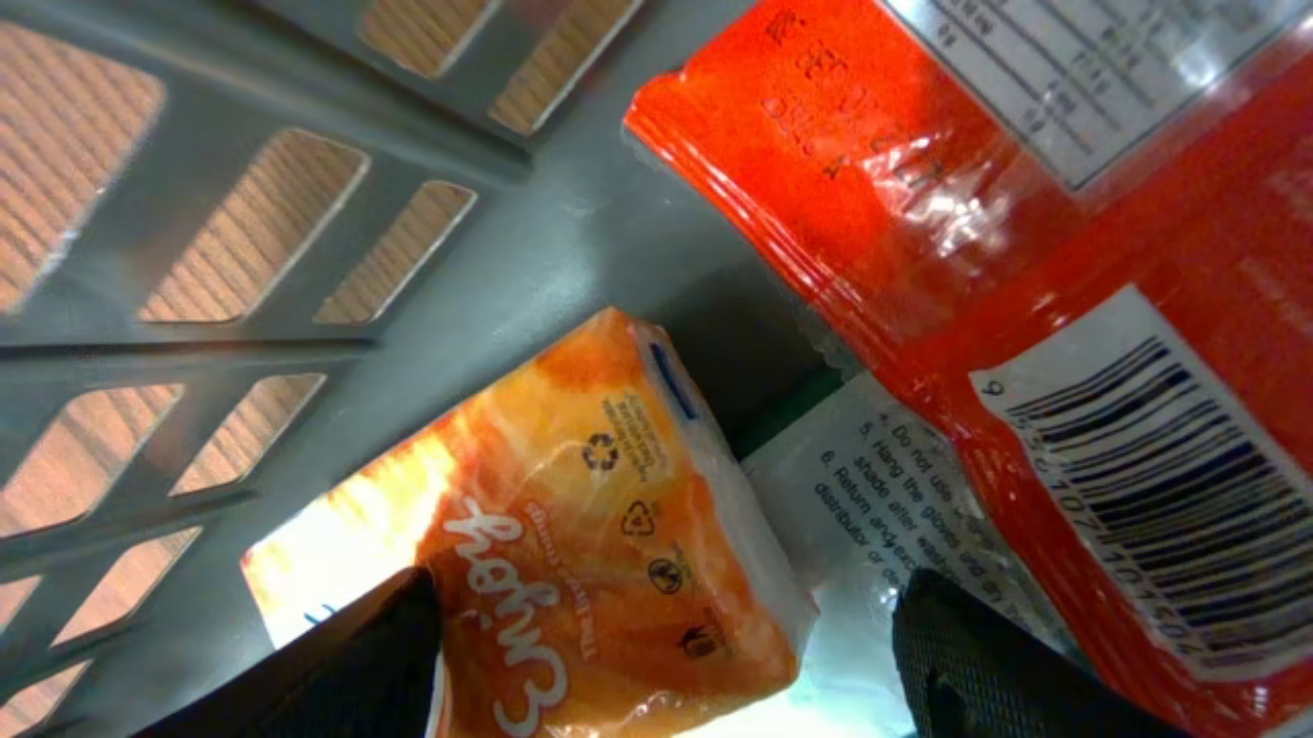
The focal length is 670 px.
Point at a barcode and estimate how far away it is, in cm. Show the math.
Location: (1178, 488)
Edge pixels: (1093, 550), (1257, 426)
Size in the image = √((1257 - 1093)² + (550 - 426)²) = 206 px
Physical size ≈ 2.1 cm
Distance from the camera = focal length × physical size / size in the image = 670 × 2.1 / 206 = 6.8 cm
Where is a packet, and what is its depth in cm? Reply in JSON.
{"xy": [1010, 173], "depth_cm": 7.0}
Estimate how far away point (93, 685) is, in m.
0.123
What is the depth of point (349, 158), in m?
0.068
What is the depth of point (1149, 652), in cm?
7.8
